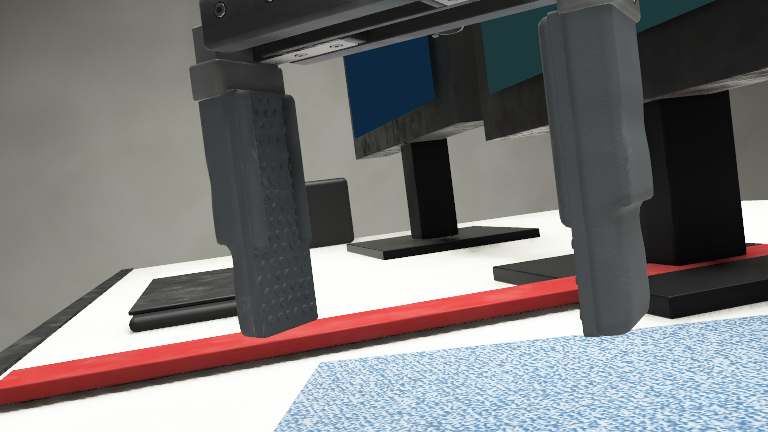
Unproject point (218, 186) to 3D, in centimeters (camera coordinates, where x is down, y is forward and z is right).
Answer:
(-0.9, 21.5, -5.0)

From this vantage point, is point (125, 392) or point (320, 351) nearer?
point (125, 392)

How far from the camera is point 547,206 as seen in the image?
3.39 meters

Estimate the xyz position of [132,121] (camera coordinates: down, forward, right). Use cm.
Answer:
(-38.9, 292.3, -103.6)

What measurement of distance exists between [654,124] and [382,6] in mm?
577

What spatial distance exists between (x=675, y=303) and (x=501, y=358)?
0.16 metres

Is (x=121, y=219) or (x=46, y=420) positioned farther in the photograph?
(x=121, y=219)

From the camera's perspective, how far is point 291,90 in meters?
3.09

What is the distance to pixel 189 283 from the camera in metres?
1.07

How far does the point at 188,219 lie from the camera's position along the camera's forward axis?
117.26 inches

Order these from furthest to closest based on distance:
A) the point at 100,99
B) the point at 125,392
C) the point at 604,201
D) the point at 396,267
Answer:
the point at 100,99 → the point at 396,267 → the point at 125,392 → the point at 604,201

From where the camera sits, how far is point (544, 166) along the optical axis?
11.122 ft

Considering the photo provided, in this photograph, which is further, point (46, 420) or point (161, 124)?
point (161, 124)

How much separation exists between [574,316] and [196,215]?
2570mm

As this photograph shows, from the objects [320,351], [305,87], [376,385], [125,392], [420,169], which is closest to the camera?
[376,385]

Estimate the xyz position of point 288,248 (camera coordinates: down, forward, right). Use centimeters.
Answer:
(1.0, 22.5, -3.0)

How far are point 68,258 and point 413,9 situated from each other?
297.0 cm

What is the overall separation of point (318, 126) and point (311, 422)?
9.130 feet

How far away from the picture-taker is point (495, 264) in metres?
1.04

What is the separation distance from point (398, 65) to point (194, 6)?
191.3 centimetres

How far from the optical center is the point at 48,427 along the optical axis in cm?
46.0

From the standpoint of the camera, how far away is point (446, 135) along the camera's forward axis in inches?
54.49

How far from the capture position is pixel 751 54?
21.09 inches
